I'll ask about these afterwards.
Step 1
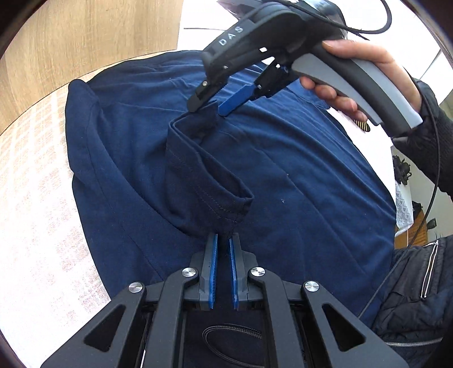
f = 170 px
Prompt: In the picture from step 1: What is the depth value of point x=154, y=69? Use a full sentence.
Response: Point x=154, y=69 sits 22.8cm from the camera.

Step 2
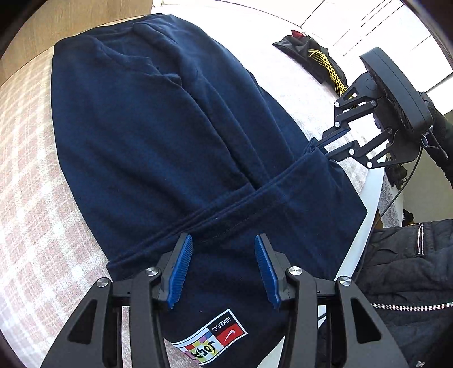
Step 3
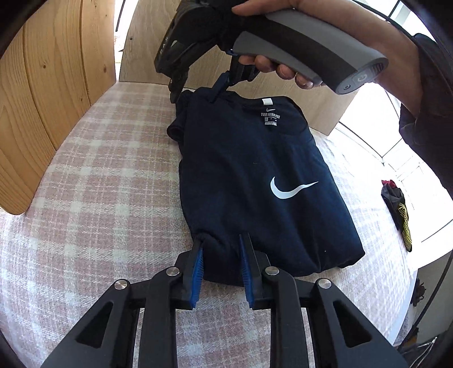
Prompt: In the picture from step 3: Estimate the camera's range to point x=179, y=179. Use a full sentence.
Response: The depth of point x=179, y=179 is 16.6cm.

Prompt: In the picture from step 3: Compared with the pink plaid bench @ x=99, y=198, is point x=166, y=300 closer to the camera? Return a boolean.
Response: True

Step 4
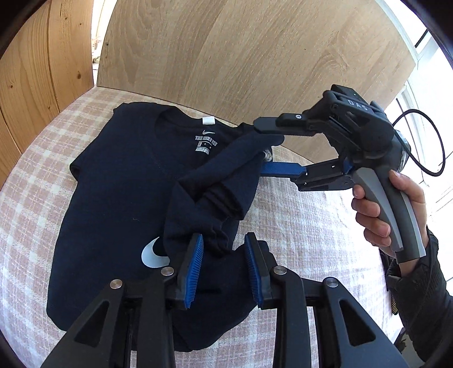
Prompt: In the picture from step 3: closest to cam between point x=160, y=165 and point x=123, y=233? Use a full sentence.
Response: In the depth comparison of point x=160, y=165 and point x=123, y=233, the closer one is point x=123, y=233.

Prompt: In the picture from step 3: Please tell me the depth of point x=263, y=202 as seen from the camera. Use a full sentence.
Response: In camera coordinates, point x=263, y=202 has a depth of 15.8cm.

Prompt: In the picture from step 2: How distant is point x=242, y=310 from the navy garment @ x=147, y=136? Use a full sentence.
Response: Measured point to point, the navy garment @ x=147, y=136 and point x=242, y=310 are 18.2cm apart.

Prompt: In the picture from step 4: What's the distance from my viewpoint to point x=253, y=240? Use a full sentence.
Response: Point x=253, y=240 has a depth from the camera of 10.7cm.

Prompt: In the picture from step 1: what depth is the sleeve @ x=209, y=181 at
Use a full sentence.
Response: From the look of it, the sleeve @ x=209, y=181 is 15.6cm from the camera.

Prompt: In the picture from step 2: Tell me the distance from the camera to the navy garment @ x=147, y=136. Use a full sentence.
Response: The z-distance from the camera to the navy garment @ x=147, y=136 is 14.5cm.

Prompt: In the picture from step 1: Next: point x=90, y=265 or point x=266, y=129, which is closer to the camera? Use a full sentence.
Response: Of point x=266, y=129 and point x=90, y=265, the one nearer the lens is point x=90, y=265.

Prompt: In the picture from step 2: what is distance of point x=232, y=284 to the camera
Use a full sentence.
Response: The camera sees point x=232, y=284 at a depth of 13.7cm.

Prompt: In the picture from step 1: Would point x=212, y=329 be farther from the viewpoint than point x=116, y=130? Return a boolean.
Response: False

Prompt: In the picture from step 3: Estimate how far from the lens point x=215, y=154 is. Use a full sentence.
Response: The camera depth at point x=215, y=154 is 17.2cm.

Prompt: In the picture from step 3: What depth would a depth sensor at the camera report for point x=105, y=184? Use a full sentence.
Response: Measured from the camera, point x=105, y=184 is 14.2cm away.

